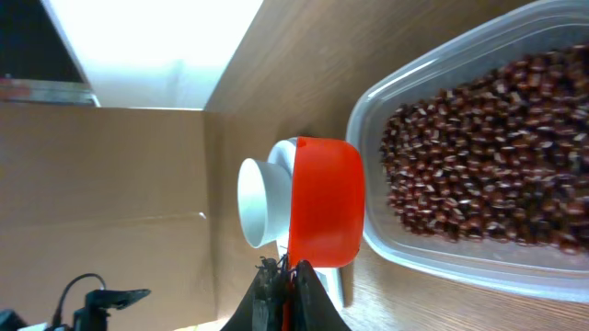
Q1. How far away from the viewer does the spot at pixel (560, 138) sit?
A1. About 13.6 centimeters.

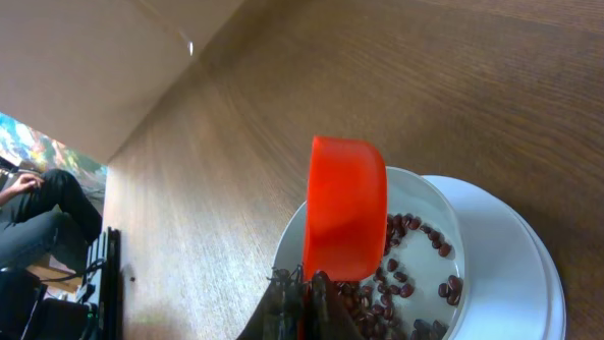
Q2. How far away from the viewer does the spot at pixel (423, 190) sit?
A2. About 18.5 centimeters.

